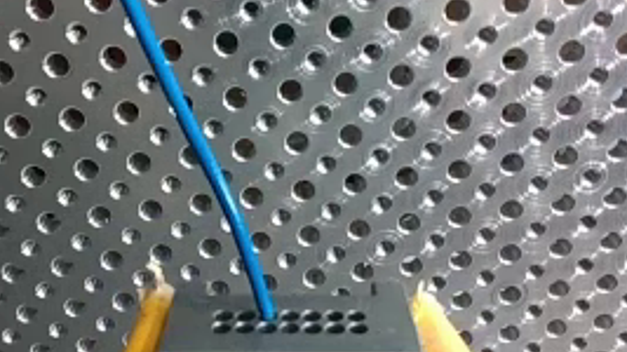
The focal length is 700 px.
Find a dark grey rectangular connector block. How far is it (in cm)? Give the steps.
Pixel: (336, 343)
Edges: (163, 340), (416, 340)
Span in pixels = 416 - 163 = 253 px
True span ≈ 3.9 cm
Depth = focal length · true span / span in pixels = 700 · 3.9 / 253 = 10.8 cm
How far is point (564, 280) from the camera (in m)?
0.30
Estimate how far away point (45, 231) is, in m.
0.28
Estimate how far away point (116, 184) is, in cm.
27.1
